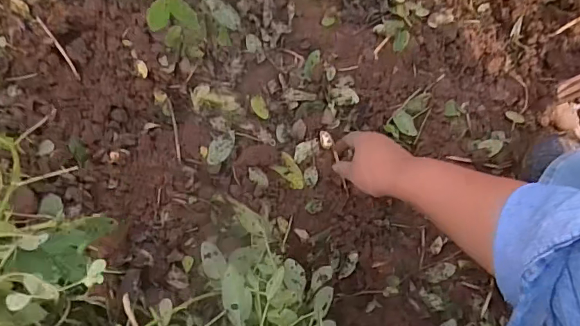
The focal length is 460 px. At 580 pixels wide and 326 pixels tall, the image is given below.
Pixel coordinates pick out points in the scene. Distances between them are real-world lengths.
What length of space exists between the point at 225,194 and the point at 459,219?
1.090 ft

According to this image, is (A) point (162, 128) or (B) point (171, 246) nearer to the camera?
(B) point (171, 246)

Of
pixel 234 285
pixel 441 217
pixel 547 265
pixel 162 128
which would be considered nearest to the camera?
pixel 547 265

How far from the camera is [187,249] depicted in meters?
0.621

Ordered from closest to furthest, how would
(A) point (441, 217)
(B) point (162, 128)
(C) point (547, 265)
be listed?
(C) point (547, 265) → (A) point (441, 217) → (B) point (162, 128)

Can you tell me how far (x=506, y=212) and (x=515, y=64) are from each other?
407 mm

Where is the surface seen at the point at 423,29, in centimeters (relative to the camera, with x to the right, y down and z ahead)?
(18.9, -18.8, 65.7)

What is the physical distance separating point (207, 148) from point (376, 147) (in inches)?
10.02

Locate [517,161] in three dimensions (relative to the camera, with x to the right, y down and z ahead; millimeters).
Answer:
(312, -2, 622)

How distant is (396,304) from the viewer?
0.619 meters

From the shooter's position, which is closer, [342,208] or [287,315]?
[287,315]

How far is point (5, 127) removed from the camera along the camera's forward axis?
0.635 metres

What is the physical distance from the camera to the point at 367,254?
0.645m

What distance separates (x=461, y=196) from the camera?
40.5 cm

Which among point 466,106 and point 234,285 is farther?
point 466,106

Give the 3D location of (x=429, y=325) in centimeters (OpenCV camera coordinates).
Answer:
(19.0, 22.1, 61.3)

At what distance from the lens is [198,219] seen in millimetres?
628

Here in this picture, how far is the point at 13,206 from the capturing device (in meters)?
0.602

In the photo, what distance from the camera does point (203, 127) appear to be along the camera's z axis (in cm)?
65.2

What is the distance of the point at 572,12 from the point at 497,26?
0.338 feet

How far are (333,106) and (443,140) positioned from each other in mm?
168

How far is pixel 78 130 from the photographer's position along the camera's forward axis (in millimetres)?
667

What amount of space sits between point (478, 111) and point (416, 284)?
0.261 meters
